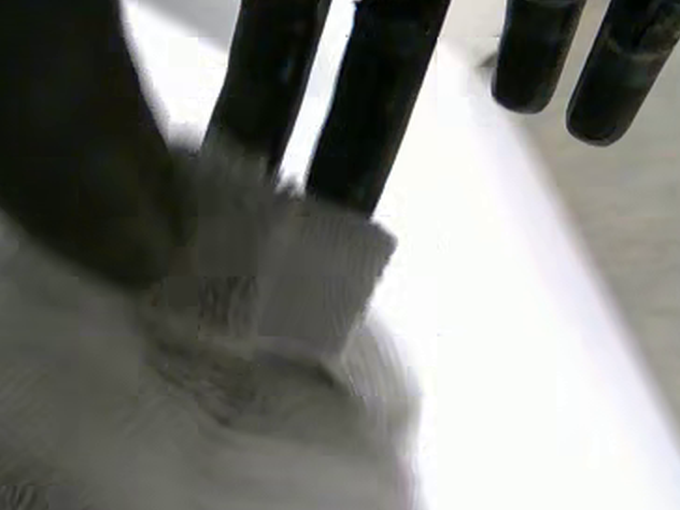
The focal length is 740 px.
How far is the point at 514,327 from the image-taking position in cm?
49.0

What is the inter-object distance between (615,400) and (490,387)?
183 millimetres

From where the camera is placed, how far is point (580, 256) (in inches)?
27.23

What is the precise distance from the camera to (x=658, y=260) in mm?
680

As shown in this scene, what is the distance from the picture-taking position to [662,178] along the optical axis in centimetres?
70.1

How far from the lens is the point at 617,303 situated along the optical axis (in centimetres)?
69.0

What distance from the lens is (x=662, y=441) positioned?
0.578 m

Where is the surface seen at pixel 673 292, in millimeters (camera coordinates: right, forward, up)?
(295, 662, -34)

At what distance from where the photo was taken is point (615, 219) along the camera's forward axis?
72.0 centimetres

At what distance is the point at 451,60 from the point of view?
0.750m

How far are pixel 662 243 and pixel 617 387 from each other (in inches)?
6.98

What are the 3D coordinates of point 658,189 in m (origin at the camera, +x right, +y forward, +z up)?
(0.296, 0.700, 0.060)

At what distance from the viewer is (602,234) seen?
725 mm

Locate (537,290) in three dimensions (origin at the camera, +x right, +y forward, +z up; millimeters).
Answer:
(147, 558, -27)
